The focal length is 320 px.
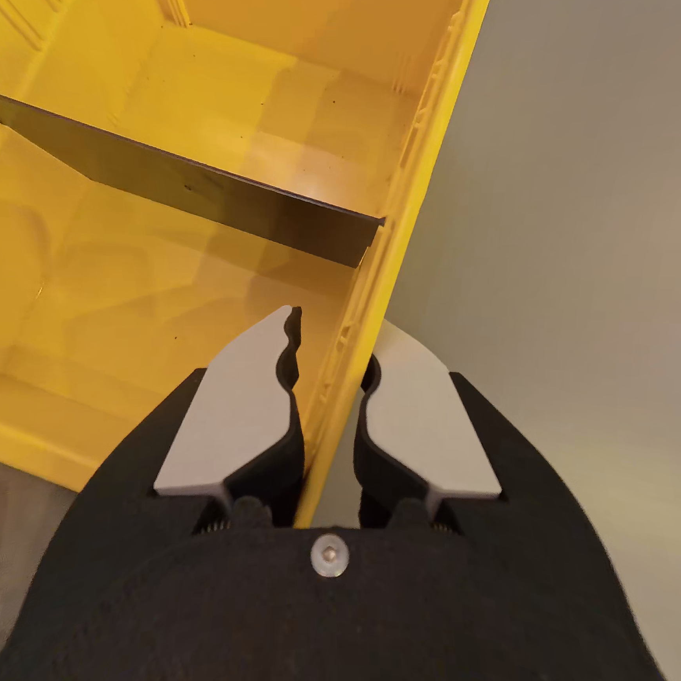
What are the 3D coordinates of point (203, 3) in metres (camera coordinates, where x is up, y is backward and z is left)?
(0.202, -0.185, 0.082)

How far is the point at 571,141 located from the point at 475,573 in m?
0.27

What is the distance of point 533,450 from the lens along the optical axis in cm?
7.2

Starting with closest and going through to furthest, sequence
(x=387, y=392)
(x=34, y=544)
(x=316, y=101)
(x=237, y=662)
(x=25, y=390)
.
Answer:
(x=237, y=662) < (x=387, y=392) < (x=25, y=390) < (x=316, y=101) < (x=34, y=544)

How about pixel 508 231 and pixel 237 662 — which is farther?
pixel 508 231

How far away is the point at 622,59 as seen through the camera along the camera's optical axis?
218 millimetres

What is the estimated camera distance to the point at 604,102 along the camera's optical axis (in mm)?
215

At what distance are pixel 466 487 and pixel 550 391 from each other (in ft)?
0.54

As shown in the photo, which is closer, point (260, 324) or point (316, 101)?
point (260, 324)

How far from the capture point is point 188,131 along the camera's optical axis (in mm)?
192

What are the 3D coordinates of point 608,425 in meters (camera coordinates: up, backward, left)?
(-0.050, -0.193, -0.157)

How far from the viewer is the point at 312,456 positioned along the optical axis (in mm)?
101

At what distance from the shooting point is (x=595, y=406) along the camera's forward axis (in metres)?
0.19

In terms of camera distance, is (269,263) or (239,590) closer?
(239,590)

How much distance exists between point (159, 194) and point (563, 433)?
0.27 m

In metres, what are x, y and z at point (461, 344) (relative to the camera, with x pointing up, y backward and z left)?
(-0.002, -0.197, -0.074)

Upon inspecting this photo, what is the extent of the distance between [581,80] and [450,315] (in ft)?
0.61

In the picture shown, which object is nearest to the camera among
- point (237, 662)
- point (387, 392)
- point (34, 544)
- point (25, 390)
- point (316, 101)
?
point (237, 662)

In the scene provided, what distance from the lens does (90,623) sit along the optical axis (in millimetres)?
41

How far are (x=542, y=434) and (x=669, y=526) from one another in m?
0.08

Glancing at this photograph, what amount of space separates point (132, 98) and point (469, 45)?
7.99 inches

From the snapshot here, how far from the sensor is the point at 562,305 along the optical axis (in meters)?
0.20

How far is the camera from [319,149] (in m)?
0.19
